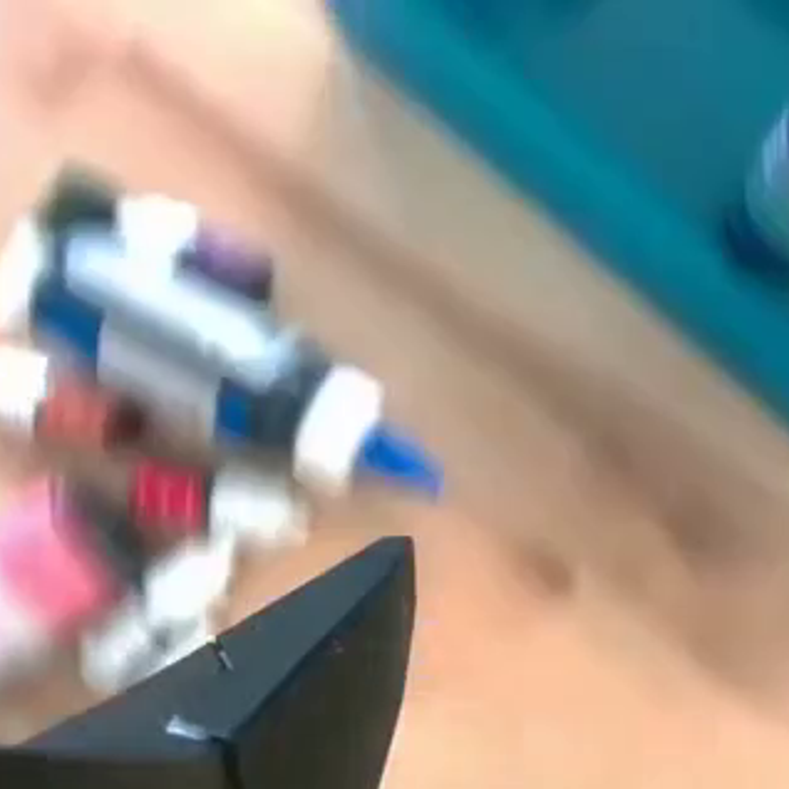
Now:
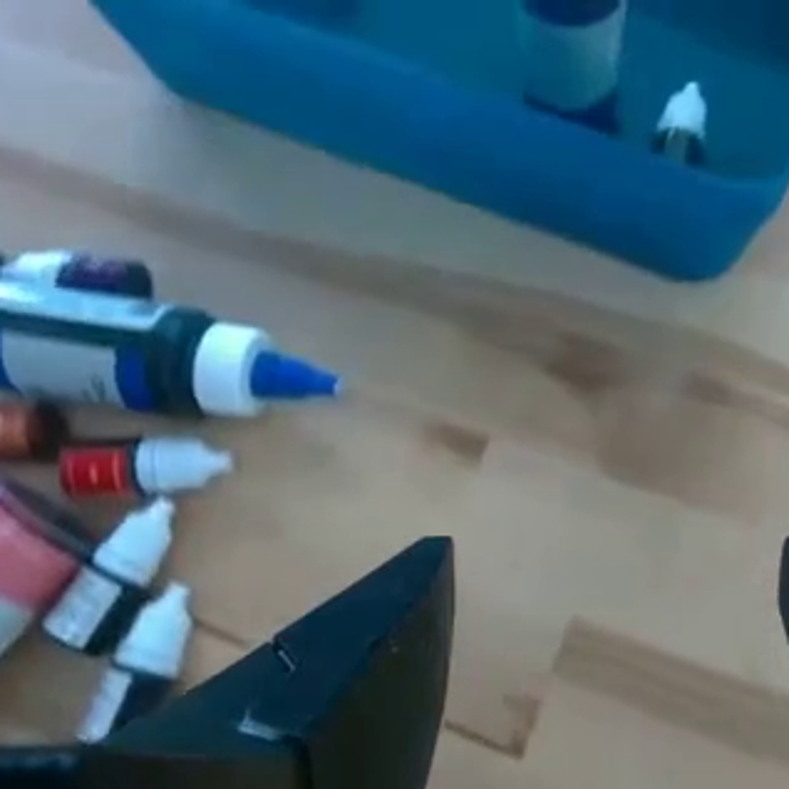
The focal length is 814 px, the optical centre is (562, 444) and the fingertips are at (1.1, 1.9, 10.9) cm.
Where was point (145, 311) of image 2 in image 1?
[264, 334]
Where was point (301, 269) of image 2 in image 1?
[435, 314]
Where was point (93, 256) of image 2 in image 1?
[219, 233]
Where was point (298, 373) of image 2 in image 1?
[406, 450]
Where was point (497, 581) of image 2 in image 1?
[540, 732]
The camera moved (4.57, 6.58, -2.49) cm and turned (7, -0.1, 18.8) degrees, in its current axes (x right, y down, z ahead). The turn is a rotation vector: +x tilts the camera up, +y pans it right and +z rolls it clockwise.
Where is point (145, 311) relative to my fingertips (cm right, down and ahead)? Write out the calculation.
Same point in image 1: (264, 334)
Lens distortion: small
Corrected for the turn = (264, 334) rotated by (-7, 0.1, -18.8) degrees = (263, 534)
Disparity in y = 534 - 311 = 223 px
Pixels from centre = 534 - 444 = 90 px
Depth = (focal length * move down - pixels from centre * move ahead) / disparity = (814 * 6.58 - 90 * (-2.49)) / 223 = (5356.12 - (-224.1)) / 223 = 5580.22 / 223 = 25.0 cm
Right of the camera: about -13.0 cm
Down from the camera: about -4.1 cm
Offset = (right, down, depth) - fingertips = (-13.0, -4.1, 25.0) - (1.1, 1.9, 10.9) = (-14.1, -6.0, 14.1) cm
Would closing now pinch that exact spot? no
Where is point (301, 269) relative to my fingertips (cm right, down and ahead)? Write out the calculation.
Same point in image 1: (435, 314)
Lens distortion: small
Corrected for the turn = (435, 314) rotated by (-7, 0.1, -18.8) degrees = (419, 460)
Disparity in y = 460 - 269 = 191 px
Pixels from centre = 460 - 444 = 16 px
Depth = (focal length * move down - pixels from centre * move ahead) / disparity = (814 * 6.58 - 16 * (-2.49)) / 191 = (5356.12 - (-39.84)) / 191 = 5395.96 / 191 = 28.3 cm
Right of the camera = (x - centre x) * depth / focal length = (301 - 562) * 28.3 / 814 = -9.1 cm
Down from the camera = (y - centre y) * depth / focal length = (269 - 444) * 28.3 / 814 = -6.1 cm
Offset = (right, down, depth) - fingertips = (-9.1, -6.1, 28.3) - (1.1, 1.9, 10.9) = (-10.2, -8.0, 17.4) cm
Would closing now pinch that exact spot? no
